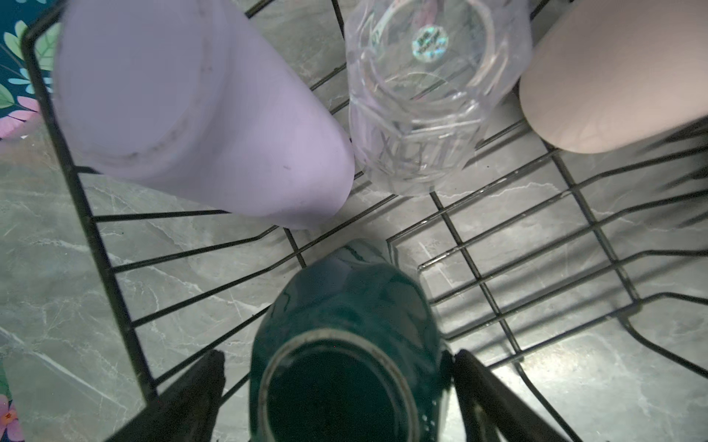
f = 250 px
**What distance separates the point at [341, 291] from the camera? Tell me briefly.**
From where the picture was taken, the point at [341, 291] is about 7.9 centimetres away.

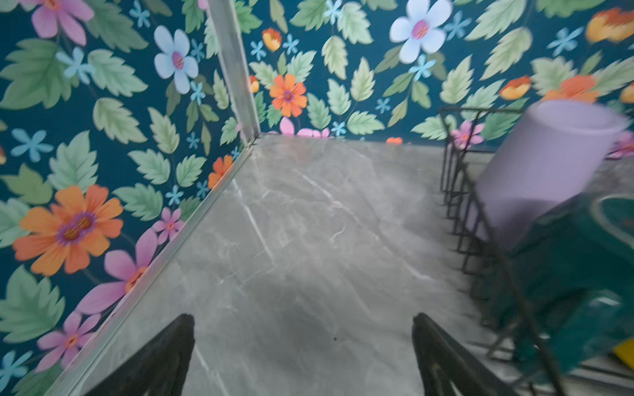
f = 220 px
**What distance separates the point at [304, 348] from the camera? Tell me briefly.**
From where the picture was taken, the point at [304, 348] is about 22.1 centimetres away.

